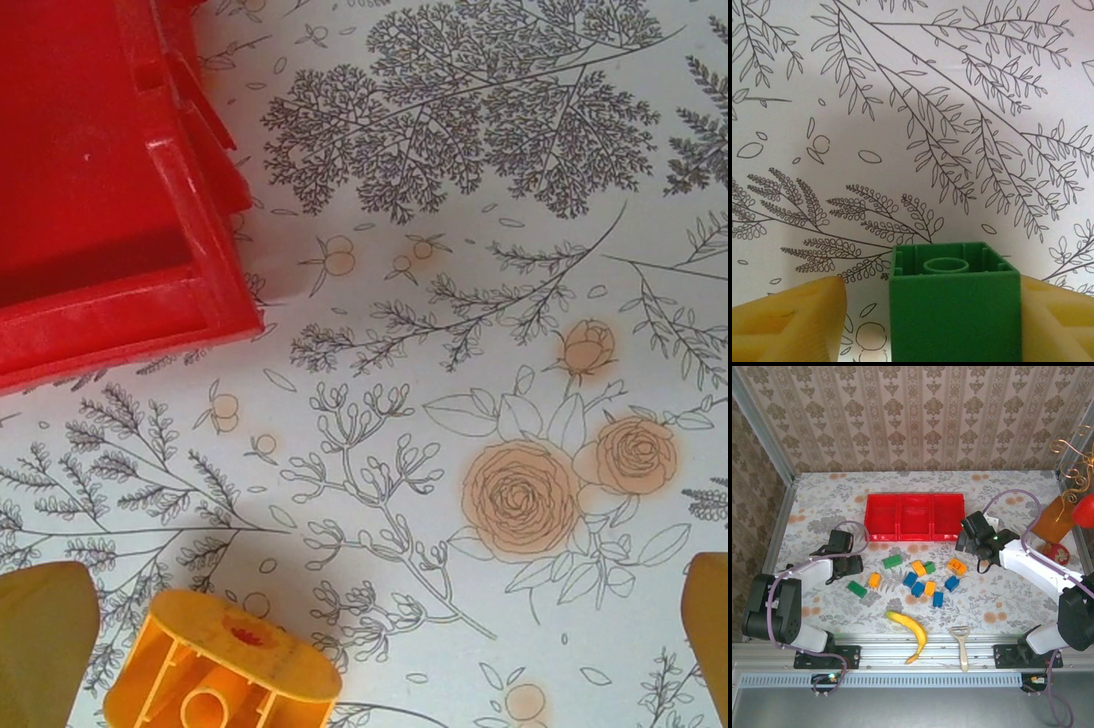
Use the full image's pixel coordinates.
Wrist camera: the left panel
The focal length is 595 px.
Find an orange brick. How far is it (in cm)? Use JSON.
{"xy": [218, 668], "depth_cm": 16.7}
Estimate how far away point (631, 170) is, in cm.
21.3
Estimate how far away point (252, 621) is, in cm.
19.2
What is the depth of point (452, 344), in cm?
20.9
